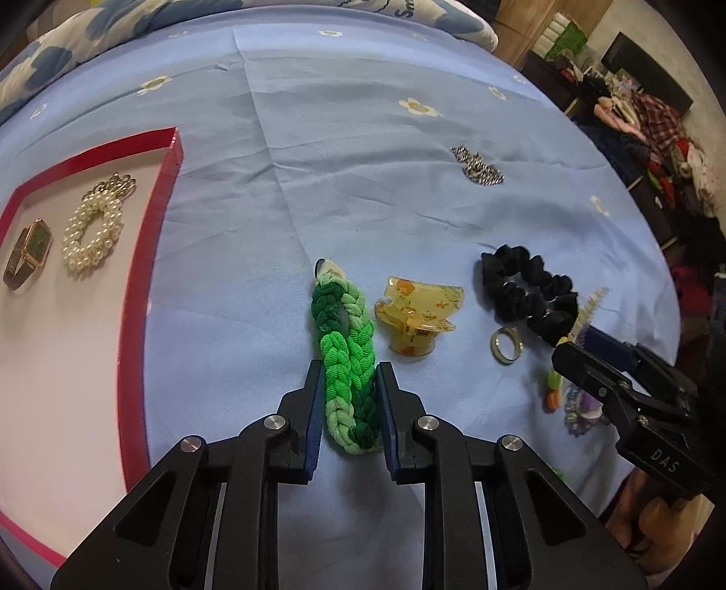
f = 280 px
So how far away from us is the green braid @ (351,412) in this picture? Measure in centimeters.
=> 11.3 cm
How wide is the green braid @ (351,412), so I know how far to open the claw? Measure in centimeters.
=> 2.3 cm
